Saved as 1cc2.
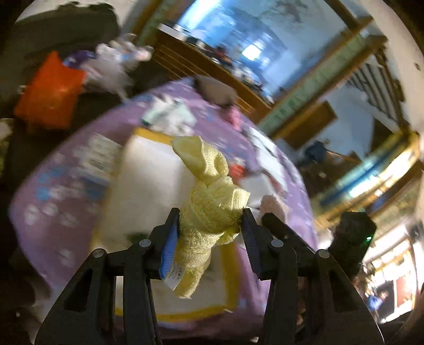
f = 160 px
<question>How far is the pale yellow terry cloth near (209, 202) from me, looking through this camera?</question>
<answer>Approximately 4.2 inches</answer>
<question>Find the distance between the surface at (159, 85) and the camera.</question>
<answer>Approximately 41.7 inches</answer>
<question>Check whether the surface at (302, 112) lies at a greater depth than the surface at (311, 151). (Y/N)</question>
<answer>N</answer>
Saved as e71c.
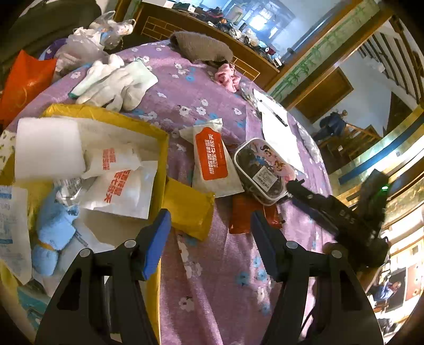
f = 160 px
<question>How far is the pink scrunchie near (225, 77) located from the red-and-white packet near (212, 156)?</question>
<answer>Approximately 12.6 inches</answer>
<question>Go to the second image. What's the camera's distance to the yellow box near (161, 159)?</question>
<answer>Approximately 7.0 inches</answer>
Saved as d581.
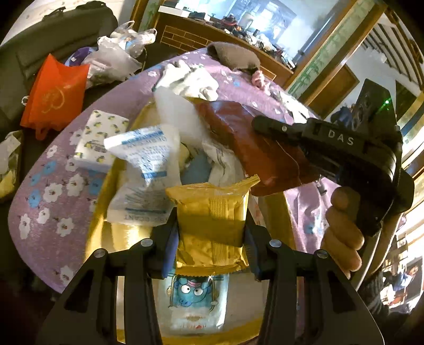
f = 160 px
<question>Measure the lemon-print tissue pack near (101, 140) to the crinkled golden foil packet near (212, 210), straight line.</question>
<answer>Approximately 5.6 inches</answer>
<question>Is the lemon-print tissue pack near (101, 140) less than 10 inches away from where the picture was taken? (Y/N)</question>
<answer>Y</answer>
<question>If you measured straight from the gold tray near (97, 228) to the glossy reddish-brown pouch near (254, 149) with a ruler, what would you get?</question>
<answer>Approximately 6.0 inches</answer>
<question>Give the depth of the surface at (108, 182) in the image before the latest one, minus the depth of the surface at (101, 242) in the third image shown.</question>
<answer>1.1 inches</answer>
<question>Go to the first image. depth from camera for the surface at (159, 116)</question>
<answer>Approximately 14.4 inches</answer>
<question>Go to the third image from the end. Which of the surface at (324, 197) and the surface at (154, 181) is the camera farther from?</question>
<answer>The surface at (324, 197)</answer>
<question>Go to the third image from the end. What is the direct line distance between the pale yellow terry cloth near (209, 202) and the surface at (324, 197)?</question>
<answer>Approximately 103.6 inches</answer>
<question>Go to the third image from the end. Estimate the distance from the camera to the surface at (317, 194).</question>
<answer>Approximately 87.5 inches</answer>
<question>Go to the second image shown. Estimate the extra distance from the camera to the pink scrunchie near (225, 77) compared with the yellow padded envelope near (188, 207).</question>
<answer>Approximately 9.4 inches</answer>
